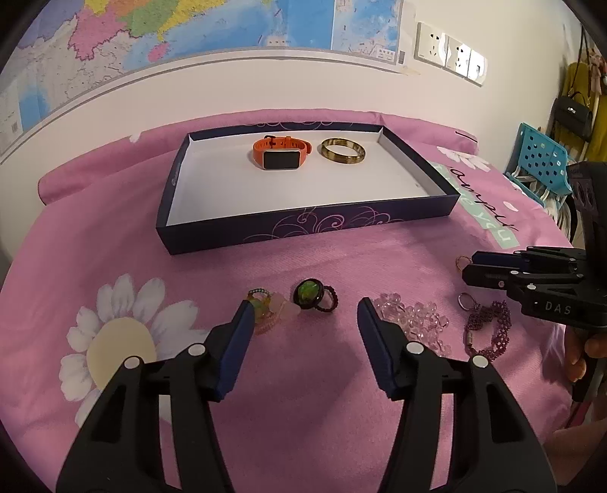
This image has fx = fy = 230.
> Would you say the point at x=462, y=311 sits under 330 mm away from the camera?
yes
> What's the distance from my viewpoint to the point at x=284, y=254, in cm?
18 cm
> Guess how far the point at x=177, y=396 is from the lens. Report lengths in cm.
5 cm
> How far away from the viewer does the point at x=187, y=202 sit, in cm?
21 cm
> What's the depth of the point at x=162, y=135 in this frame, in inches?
11 in
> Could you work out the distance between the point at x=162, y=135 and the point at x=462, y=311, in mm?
440 mm
